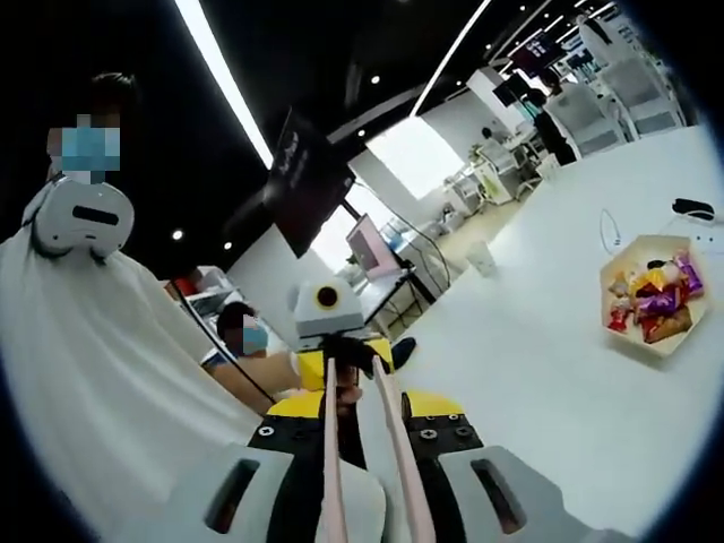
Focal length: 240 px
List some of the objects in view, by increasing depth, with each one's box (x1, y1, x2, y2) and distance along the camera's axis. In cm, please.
black wall-mounted television: [264, 111, 355, 258], 72.9 cm
computer monitor: [346, 215, 400, 281], 91.4 cm

